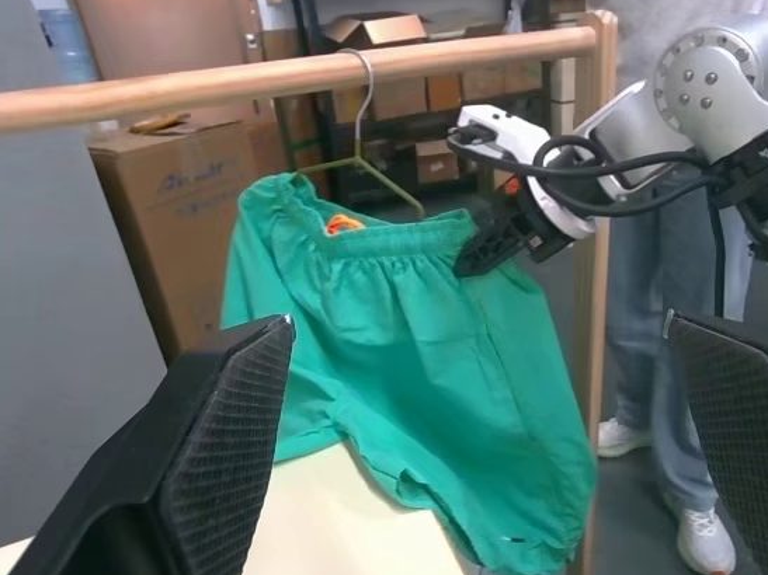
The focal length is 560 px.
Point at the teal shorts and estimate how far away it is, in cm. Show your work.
Location: (426, 348)
Opposite edges: (228, 261), (588, 448)
Apparent size = √((588 - 228)² + (448 - 261)²) = 406 px
Real size ≈ 33.4 cm
Distance = focal length · real size / apparent size = 560 · 33.4 / 406 = 46.1 cm
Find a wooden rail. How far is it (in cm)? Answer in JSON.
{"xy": [270, 77], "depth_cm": 40.5}
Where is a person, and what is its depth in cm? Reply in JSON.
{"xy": [677, 292], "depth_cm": 103.4}
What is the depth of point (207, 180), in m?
1.074
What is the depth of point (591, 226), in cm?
35.2
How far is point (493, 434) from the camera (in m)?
0.437
